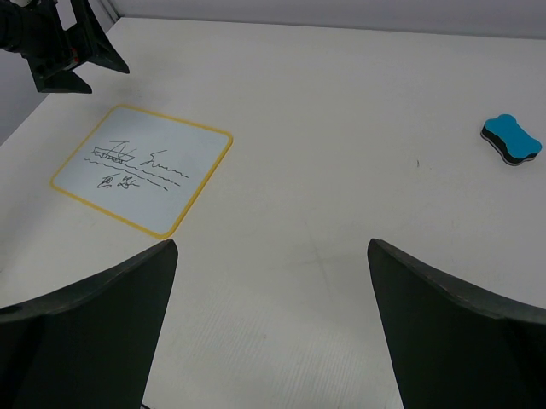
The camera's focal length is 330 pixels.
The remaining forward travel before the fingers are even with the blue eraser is 280 mm.
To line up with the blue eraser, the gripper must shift right.
